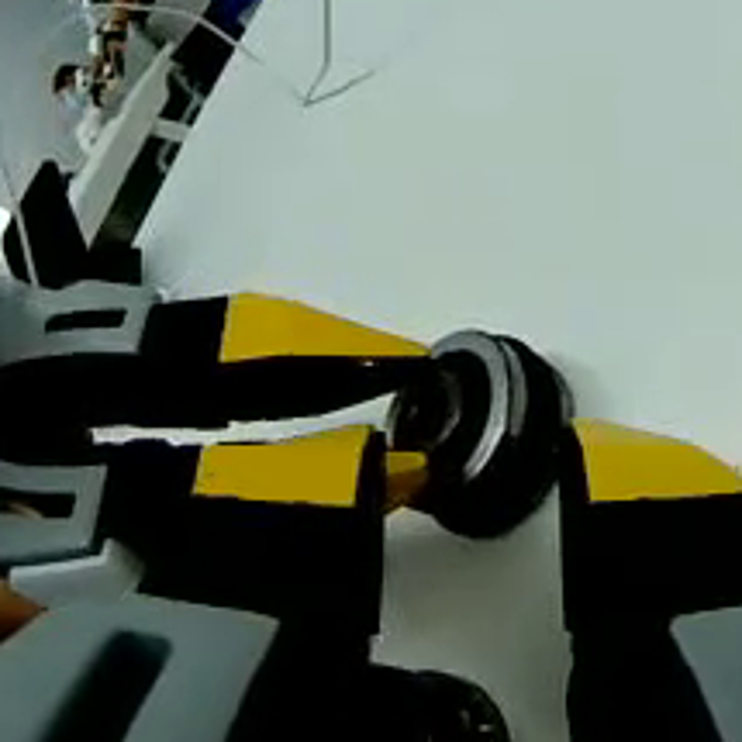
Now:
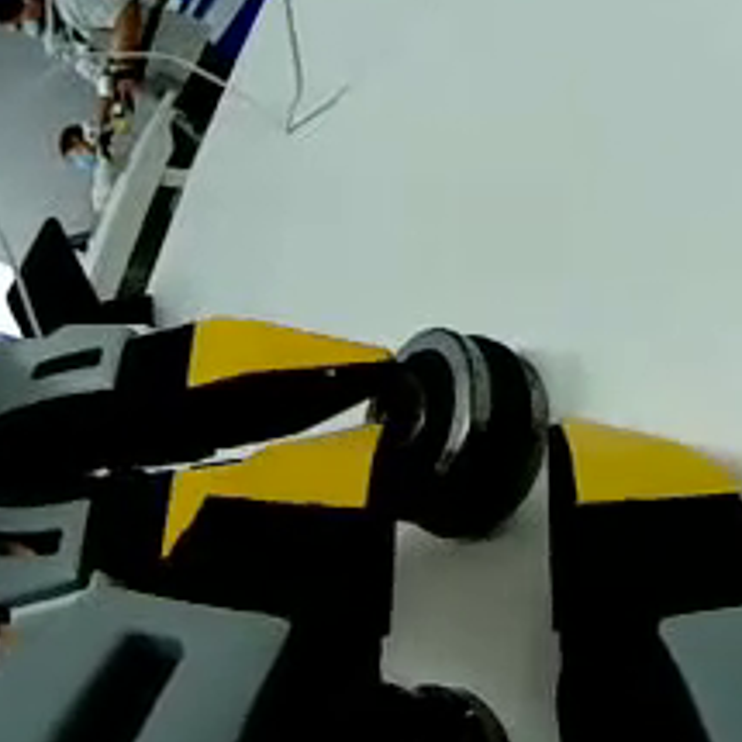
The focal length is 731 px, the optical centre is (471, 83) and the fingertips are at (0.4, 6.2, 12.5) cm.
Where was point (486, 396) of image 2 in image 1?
[521, 400]
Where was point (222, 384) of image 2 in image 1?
[255, 362]
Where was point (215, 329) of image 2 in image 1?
[248, 305]
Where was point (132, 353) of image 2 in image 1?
[158, 319]
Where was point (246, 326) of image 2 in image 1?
[279, 305]
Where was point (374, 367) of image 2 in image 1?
[410, 361]
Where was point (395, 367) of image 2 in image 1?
[430, 363]
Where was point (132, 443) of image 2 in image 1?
[139, 404]
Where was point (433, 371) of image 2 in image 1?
[468, 370]
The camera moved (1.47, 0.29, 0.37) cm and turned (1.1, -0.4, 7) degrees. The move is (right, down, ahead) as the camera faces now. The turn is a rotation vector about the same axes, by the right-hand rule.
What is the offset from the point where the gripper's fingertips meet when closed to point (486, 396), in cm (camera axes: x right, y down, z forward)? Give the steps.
In image 1: (521, 400)
Lens distortion: significant, but it mostly cancels in the depth
With the camera's turn undone = (521, 400) rotated by (-1.1, 0.4, -7) degrees = (566, 408)
Shift in x = 566 − 486 = 80 px
Pixels from centre = 566 − 471 = 95 px
Depth = (focal length × move right − pixels from centre × move ahead) / shift = (731 × 1.47 − 95 × 0.37) / 80 = (1074.57 − 35.15) / 80 = 1039.42 / 80 = 13.0 cm
Right of the camera ≈ 0.3 cm
Down from the camera ≈ 5.9 cm
From the fingertips = (right, down, depth) − fingertips = (0.3, 5.9, 13.0) − (0.4, 6.2, 12.5) = (-0.1, -0.3, 0.5) cm
If I closed now, would that point be between the fingertips? yes
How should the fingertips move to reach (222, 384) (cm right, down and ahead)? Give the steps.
In image 1: (255, 362)
Lens distortion: too large to triangulate
Depth ≈ 14.1 cm
Right of the camera ≈ -5.4 cm
Down from the camera ≈ 6.5 cm
From the fingertips = (right, down, depth) − fingertips = (-5.4, 6.5, 14.1) − (0.4, 6.2, 12.5) = (-5.8, 0.3, 1.6) cm
If I closed now, would that point be between the fingertips? no
